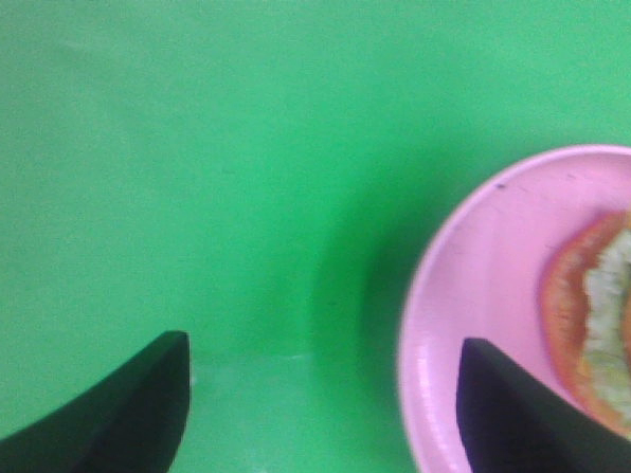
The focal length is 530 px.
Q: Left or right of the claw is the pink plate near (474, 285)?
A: Right
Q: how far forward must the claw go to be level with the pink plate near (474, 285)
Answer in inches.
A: About 4.7 in
